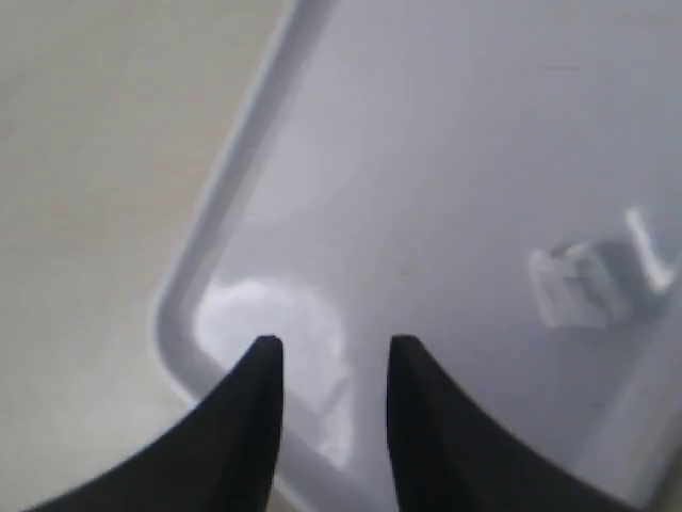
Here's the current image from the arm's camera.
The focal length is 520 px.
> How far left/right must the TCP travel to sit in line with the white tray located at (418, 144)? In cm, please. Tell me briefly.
About 3.2 cm right, I think.
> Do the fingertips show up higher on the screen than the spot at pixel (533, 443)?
Yes.
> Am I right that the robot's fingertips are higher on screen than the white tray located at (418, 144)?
No.
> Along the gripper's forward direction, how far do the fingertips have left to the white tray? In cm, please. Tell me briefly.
9.7 cm more.
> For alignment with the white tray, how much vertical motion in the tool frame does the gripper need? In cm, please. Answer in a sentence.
Shift 3.4 cm up to line up.
